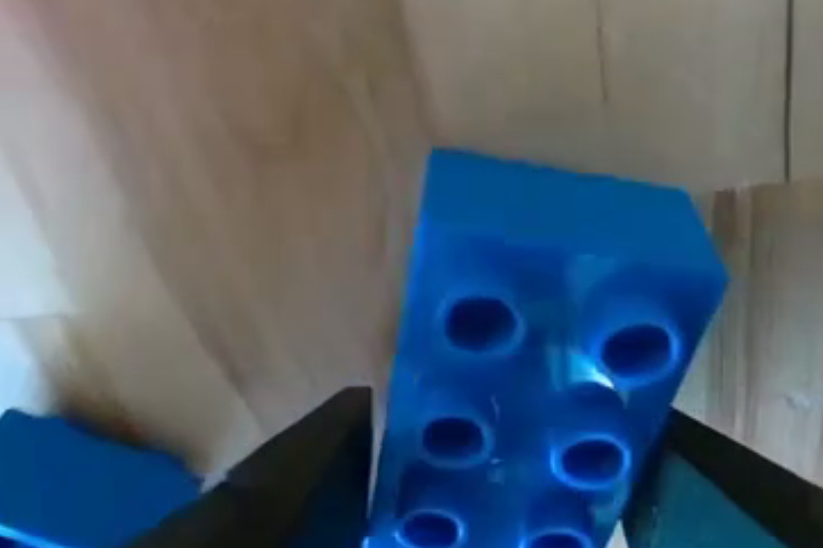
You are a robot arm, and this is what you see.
### Give the straight-line distance between the blue block near (564, 283) and the tool tip. Measure in m. Answer in a sentence.
I estimate 0.041 m.

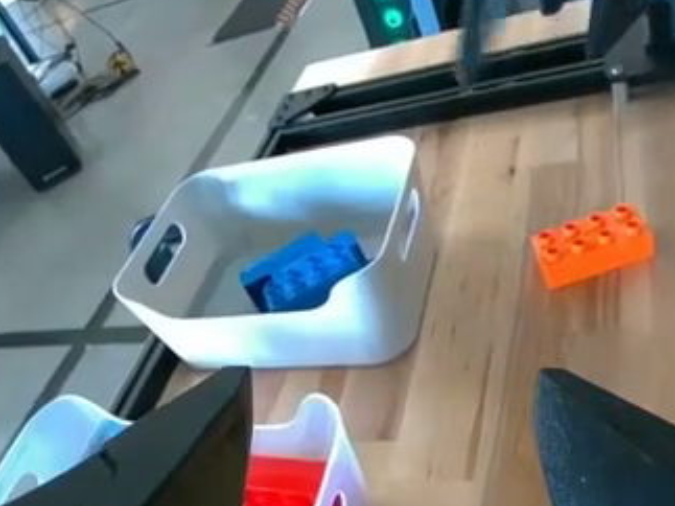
### Give the straight-line distance between the orange block near (600, 243) and the tool tip. Measure in m. Answer in a sentence.
I estimate 0.320 m.

